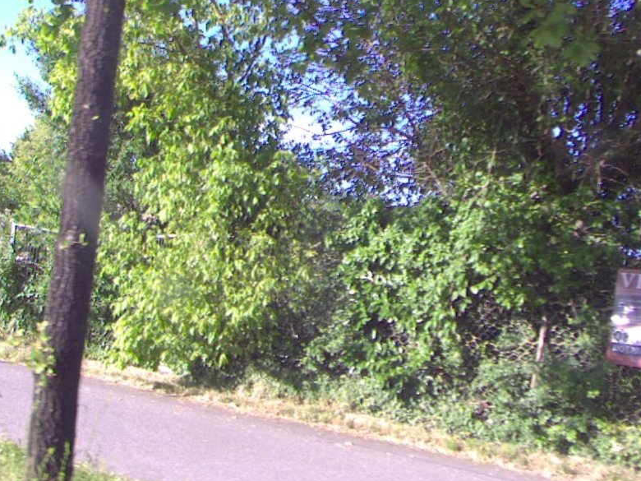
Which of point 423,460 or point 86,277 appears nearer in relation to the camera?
point 86,277

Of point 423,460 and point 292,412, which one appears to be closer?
point 423,460

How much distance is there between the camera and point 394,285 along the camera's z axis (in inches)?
331

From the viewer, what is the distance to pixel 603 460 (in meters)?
7.28

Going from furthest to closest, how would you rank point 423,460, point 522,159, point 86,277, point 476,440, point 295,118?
1. point 295,118
2. point 522,159
3. point 476,440
4. point 423,460
5. point 86,277

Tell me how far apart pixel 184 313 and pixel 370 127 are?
3210mm

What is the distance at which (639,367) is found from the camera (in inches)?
288

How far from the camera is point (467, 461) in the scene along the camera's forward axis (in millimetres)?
7131

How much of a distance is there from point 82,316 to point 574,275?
18.7ft

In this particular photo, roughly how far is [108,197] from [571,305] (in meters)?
5.44

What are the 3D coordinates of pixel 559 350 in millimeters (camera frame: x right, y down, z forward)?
(2243, 1010, 7772)

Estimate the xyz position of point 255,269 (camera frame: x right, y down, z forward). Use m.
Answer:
(-0.73, 0.31, 9.04)

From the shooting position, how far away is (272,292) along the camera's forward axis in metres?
8.17

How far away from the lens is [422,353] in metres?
7.98

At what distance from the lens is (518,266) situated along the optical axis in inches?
305

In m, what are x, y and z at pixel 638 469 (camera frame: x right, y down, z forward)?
(2.76, 1.92, 7.12)

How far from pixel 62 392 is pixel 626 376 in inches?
214

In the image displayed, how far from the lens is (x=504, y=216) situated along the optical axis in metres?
8.04

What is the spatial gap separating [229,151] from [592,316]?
12.2 feet

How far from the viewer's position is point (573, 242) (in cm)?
789

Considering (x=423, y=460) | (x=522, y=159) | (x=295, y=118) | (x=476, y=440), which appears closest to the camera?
(x=423, y=460)

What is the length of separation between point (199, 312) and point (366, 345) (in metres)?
1.75

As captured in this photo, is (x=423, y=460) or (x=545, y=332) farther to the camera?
(x=545, y=332)
